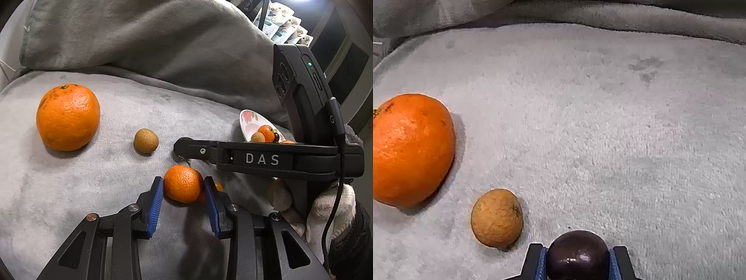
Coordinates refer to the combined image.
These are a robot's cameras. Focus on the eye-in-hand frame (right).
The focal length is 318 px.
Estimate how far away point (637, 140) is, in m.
0.146
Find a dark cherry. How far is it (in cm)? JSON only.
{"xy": [577, 262], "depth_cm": 11.6}
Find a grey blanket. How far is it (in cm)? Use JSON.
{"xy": [700, 169], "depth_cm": 12.8}
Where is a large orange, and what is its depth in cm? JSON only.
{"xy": [405, 148], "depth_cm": 15.7}
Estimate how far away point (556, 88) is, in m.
0.181
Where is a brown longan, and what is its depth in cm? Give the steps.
Location: (497, 218)
Edge pixels: (497, 188), (497, 248)
Span in pixels = 248 - 188 = 60 px
Actual span: about 2.7 cm
Distance from the camera = focal length * actual span / span in pixels = 318 * 2.7 / 60 = 14.3 cm
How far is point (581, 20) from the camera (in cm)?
20.3
